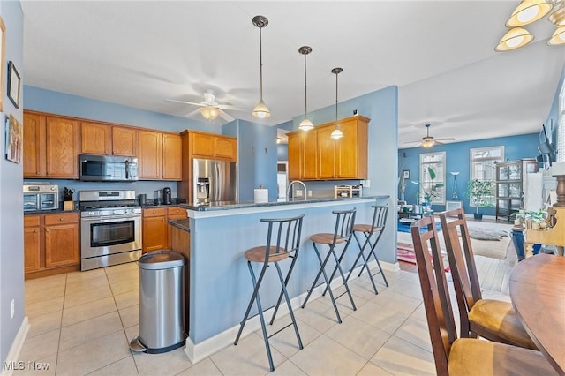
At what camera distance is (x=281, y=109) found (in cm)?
465

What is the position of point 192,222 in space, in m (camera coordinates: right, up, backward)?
(-0.68, -0.26, -1.79)

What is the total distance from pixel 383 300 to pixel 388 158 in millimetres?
2047

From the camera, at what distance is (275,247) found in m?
2.06

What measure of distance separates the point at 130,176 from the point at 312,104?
3547 millimetres

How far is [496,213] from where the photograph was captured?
7.89 m

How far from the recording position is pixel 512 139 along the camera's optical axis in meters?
7.84

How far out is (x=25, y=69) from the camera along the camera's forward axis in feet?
10.2

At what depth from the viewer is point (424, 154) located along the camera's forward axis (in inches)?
387

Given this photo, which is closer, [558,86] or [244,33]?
[244,33]

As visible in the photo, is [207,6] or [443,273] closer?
[443,273]

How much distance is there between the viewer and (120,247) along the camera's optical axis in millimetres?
3850

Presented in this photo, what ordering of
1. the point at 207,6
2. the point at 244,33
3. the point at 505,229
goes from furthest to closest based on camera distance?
the point at 505,229 → the point at 244,33 → the point at 207,6

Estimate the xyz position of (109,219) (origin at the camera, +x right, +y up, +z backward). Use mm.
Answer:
(-2709, -492, -3748)

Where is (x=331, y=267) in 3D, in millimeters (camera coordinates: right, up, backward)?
(610, -995, -2975)

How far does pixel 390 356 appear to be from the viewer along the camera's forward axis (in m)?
1.78

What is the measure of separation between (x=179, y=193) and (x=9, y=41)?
354 cm

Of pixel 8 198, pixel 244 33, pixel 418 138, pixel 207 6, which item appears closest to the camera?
pixel 8 198

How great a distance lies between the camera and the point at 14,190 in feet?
5.95

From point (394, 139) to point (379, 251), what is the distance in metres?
1.74

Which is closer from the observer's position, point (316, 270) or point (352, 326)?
point (352, 326)

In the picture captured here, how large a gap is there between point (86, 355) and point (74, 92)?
3.91 metres

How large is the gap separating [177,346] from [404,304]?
224 centimetres
